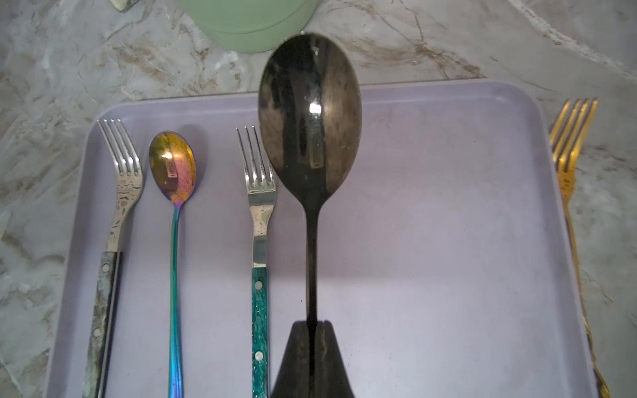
Where along the depth axis is the spot at pixel x=429, y=38, counting from the camera? The spot at pixel x=429, y=38 sits about 201 mm away.
Estimate the camera's range to the spot at pixel x=176, y=154. Its depth is about 177 mm.
What is the depth value of the spot at pixel x=87, y=376? Looks like 169 mm.
what depth is the spot at pixel x=147, y=241 at 186 mm.
From this vantage point, how far off is the spot at pixel x=512, y=254? About 165 mm from the camera.
What's the depth of the spot at pixel x=216, y=169 in this frame? It's roughly 192 mm from the lens.
